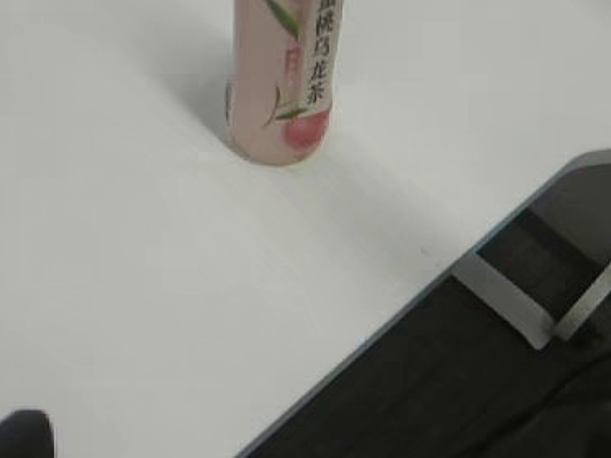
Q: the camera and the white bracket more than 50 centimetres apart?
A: Yes.
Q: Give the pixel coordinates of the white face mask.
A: White face mask not visible.
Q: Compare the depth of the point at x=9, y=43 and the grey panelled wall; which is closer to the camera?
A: No grey panelled wall in this image.
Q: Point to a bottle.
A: x=290, y=28
